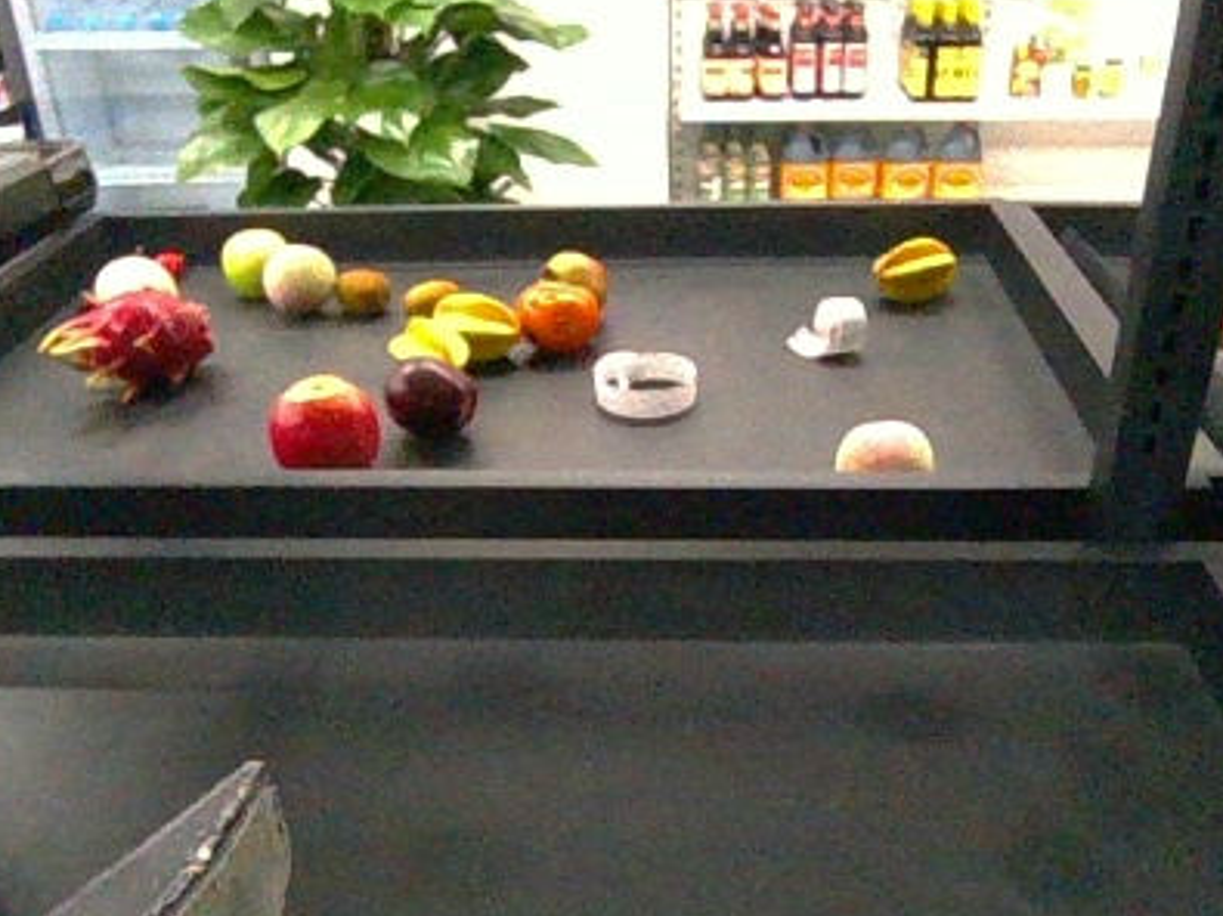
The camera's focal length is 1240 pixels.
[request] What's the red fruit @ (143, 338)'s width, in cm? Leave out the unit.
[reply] 10.3
